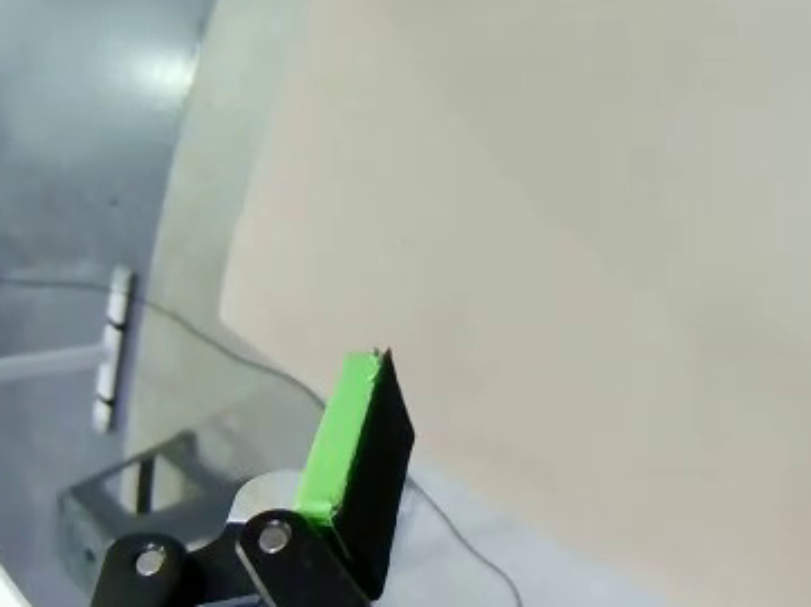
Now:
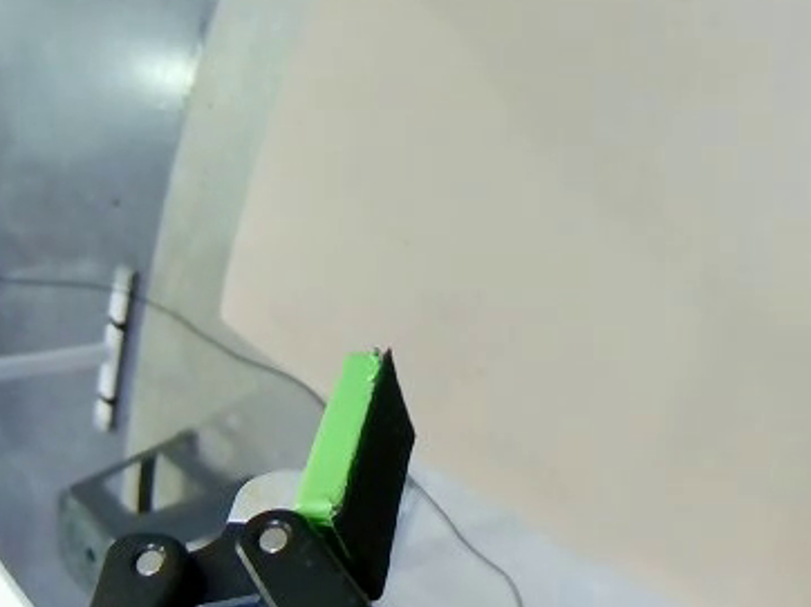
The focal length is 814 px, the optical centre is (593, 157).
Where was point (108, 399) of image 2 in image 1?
[107, 400]
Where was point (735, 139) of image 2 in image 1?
[734, 140]
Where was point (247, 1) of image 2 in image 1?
[246, 1]
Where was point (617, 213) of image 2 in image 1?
[615, 214]
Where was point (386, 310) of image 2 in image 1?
[382, 312]
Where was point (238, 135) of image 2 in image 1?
[237, 136]
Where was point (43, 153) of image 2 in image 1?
[42, 154]
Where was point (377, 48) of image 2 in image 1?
[375, 48]
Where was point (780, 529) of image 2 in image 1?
[780, 531]
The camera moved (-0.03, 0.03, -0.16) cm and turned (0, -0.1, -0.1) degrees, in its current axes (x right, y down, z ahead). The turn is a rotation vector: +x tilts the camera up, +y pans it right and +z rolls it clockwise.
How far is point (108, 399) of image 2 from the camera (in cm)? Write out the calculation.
Match in image 1: (107, 400)
Lens distortion: too large to triangulate
Estimated depth ~ 193.3 cm
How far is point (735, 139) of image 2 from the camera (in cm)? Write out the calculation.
Match in image 1: (734, 140)
Lens distortion: small
Corrected for the turn = (734, 140) rotated by (0, 0.1, 0.1) degrees = (735, 140)
Shift in y = 140 - 139 = 1 px, too small to triangulate
Estimated depth ~ 43.6 cm
